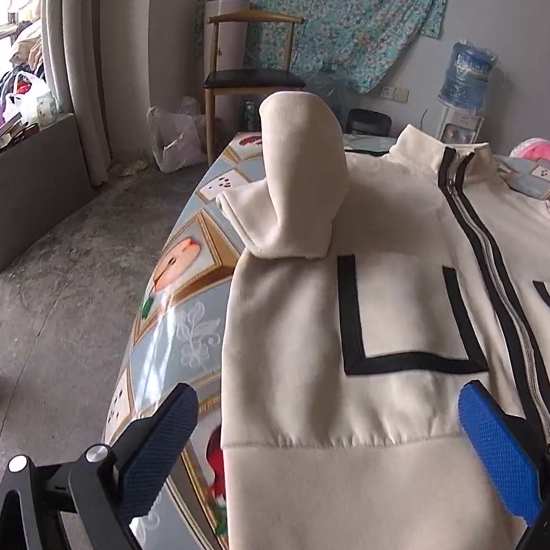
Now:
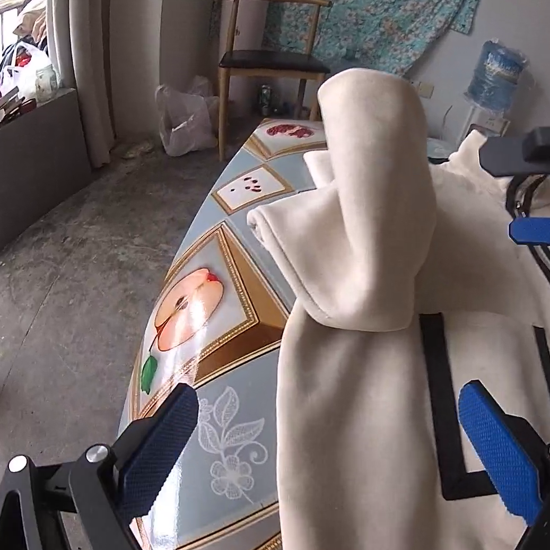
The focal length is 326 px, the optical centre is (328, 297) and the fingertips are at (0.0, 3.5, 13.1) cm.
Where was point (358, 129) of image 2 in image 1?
[276, 131]
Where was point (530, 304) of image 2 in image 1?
[442, 250]
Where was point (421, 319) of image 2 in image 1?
[338, 259]
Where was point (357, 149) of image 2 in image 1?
[275, 144]
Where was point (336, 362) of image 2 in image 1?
[270, 282]
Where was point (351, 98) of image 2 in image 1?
[274, 112]
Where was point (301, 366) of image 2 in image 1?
[245, 284]
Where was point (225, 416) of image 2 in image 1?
[195, 318]
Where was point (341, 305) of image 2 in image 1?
[268, 241]
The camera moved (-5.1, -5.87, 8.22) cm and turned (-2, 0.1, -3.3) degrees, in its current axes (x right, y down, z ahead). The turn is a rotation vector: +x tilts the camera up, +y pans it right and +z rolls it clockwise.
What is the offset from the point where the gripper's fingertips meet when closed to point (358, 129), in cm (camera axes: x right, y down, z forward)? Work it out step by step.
In image 1: (276, 131)
Lens distortion: too large to triangulate
Depth by eye ≈ 15.8 cm
Right of the camera ≈ 1.6 cm
Down from the camera ≈ -9.0 cm
From the fingertips = (right, down, depth) - fingertips = (1.6, -9.0, 15.8) - (0.0, 3.5, 13.1) = (1.6, -12.5, 2.7) cm
Would closing now pinch that exact spot? no
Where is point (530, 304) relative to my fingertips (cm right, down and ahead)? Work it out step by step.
In image 1: (442, 250)
Lens distortion: too large to triangulate
Depth by eye ≈ 24.3 cm
Right of the camera ≈ 17.4 cm
Down from the camera ≈ 0.6 cm
From the fingertips = (right, down, depth) - fingertips = (17.4, 0.6, 24.3) - (0.0, 3.5, 13.1) = (17.4, -2.9, 11.2) cm
Would closing now pinch that exact spot? no
